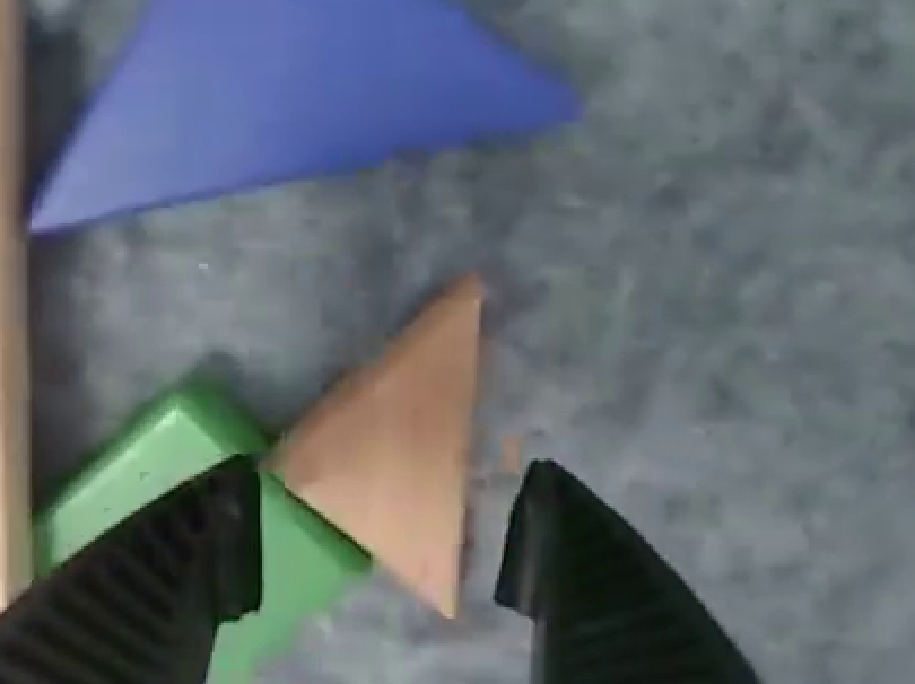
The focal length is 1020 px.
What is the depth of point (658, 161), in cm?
12.5
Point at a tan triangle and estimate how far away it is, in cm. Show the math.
Location: (373, 457)
Edge pixels: (293, 431), (468, 446)
Size in the image = sqrt((468 - 293)^2 + (446 - 431)^2) = 176 px
Physical size ≈ 2.3 cm
Distance = focal length * physical size / size in the image = 1020 * 2.3 / 176 = 13.3 cm
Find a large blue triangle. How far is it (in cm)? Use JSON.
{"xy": [288, 57], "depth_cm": 11.4}
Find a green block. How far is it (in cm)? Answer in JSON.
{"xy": [193, 427], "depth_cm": 13.1}
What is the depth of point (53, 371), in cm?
13.6
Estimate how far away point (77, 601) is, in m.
0.10
